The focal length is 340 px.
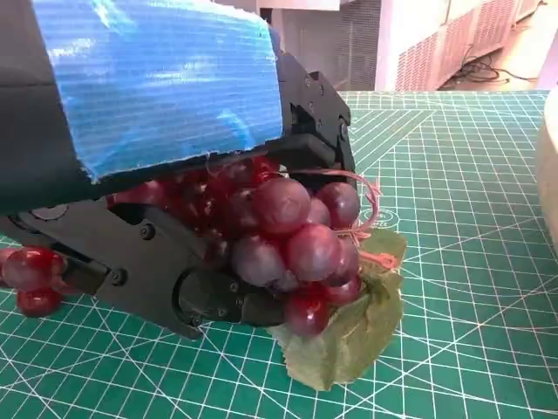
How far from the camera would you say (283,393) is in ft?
0.38

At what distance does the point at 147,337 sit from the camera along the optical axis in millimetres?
136

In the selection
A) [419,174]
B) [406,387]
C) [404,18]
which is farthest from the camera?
[404,18]

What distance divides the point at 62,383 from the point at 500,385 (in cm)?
15.2

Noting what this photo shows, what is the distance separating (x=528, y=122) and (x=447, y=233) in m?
0.14

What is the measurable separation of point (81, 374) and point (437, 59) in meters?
1.88

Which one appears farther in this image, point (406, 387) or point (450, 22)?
point (450, 22)

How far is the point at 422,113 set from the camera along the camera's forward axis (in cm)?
27.0

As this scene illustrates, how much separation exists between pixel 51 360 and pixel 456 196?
0.20m

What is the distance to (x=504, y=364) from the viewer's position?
0.12 meters

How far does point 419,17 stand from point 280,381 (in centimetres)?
158.1

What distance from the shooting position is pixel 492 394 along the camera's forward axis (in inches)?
4.26

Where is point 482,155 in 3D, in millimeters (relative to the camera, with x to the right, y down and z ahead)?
(129, -35, 214)

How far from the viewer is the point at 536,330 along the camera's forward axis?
12.3 cm

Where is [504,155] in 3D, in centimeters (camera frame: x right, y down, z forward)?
(14.2, -3.5, 21.2)

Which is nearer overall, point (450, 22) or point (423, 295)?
point (423, 295)

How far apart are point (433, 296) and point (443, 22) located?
176.7cm

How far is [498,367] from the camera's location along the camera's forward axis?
114 millimetres

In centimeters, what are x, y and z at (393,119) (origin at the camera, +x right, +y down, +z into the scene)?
(9.0, -7.2, 26.5)

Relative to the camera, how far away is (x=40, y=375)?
0.413ft

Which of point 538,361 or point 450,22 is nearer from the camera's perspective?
point 538,361

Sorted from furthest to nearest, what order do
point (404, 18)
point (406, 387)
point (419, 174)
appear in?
point (404, 18) > point (419, 174) > point (406, 387)

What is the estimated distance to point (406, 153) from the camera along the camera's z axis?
22.6 centimetres
